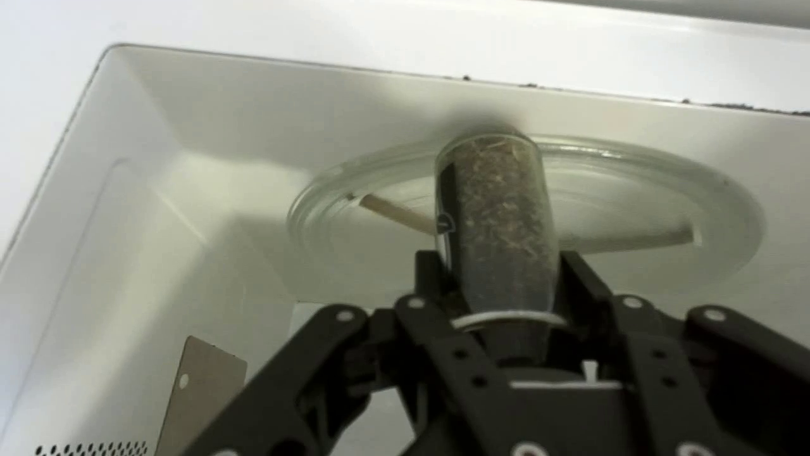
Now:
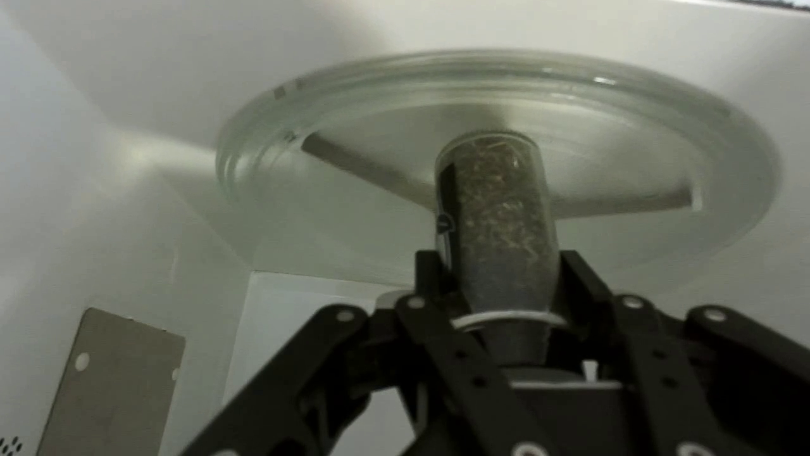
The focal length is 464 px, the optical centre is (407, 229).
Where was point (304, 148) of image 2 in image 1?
[361, 204]
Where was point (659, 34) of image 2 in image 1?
[650, 125]
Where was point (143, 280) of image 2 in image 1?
[222, 312]
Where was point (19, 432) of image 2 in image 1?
[146, 438]
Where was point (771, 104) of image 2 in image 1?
[747, 169]
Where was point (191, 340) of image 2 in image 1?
[250, 364]
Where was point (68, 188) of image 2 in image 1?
[180, 241]
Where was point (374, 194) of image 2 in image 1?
[416, 235]
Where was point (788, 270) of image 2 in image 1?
[785, 296]
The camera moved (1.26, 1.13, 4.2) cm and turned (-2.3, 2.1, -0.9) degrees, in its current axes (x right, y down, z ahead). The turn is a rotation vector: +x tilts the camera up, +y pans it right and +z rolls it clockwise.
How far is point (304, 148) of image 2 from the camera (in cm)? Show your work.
In image 1: (361, 204)
Lens distortion: small
Without the rotation = (361, 204) rotated by (2.3, -2.1, 0.9) degrees = (344, 184)
Parallax in x = 344 - 304 = 40 px
Pixels from centre = 344 - 407 = -63 px
Depth = (focal length * move right - pixels from centre * move ahead) / parallax = (464 * 1.26 - (-63) * 4.2) / 40 = (584.64 - (-264.6)) / 40 = 849.24 / 40 = 21.2 cm
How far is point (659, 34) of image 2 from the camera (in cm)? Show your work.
In image 1: (650, 125)
Lens distortion: small
Without the rotation = (650, 125) rotated by (2.3, -2.1, 0.9) degrees = (633, 111)
Parallax in y = 111 - 34 = 77 px
Pixels from centre = 111 - 229 = -118 px
Depth = (focal length * move down - pixels from centre * move ahead) / parallax = (464 * 1.13 - (-118) * 4.2) / 77 = (524.32 - (-495.6)) / 77 = 1019.92 / 77 = 13.2 cm
